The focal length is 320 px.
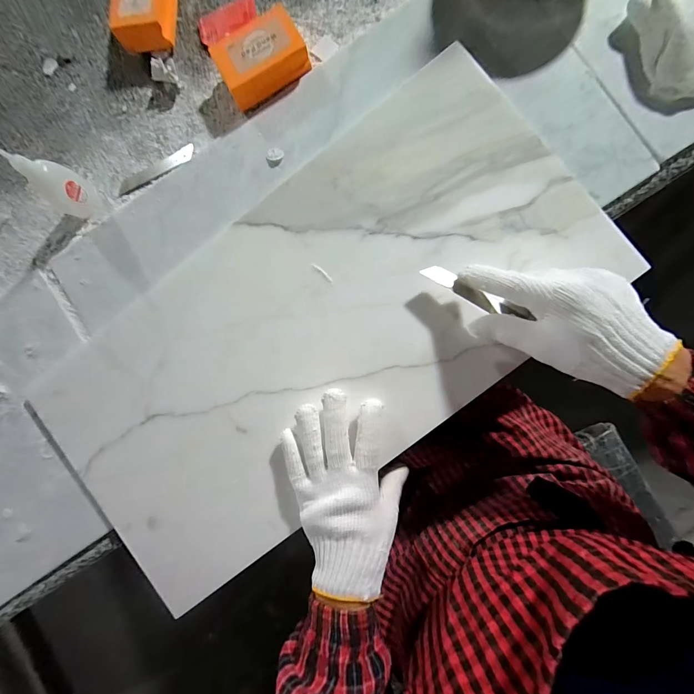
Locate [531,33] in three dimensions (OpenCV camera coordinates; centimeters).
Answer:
(19.1, -32.6, 33.4)

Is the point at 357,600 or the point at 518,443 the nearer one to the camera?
the point at 357,600

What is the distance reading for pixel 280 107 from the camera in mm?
359

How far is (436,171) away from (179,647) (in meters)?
1.63

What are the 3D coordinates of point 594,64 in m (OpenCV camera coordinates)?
(0.257, -0.294, 0.334)

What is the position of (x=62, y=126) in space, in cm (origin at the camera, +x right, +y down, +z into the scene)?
(-34.5, -26.7, 38.9)

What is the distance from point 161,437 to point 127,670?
149.3 centimetres

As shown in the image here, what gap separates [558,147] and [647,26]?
0.14 metres

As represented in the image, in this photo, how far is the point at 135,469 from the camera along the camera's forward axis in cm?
35.3

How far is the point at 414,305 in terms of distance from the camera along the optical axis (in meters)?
0.33

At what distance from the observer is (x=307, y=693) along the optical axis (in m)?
0.25

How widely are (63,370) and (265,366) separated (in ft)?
0.78

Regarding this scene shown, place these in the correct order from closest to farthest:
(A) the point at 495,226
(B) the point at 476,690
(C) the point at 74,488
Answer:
1. (B) the point at 476,690
2. (A) the point at 495,226
3. (C) the point at 74,488

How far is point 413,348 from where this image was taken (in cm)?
33.4

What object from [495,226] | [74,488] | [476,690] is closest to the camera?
[476,690]

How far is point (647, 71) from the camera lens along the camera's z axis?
0.33 m

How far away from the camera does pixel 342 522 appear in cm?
28.9

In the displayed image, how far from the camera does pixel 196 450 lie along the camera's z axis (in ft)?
1.15

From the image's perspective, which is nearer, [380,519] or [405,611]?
[380,519]

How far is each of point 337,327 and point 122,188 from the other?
304 mm

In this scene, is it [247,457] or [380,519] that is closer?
[380,519]

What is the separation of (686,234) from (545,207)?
5.211ft

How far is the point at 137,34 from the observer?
355 millimetres
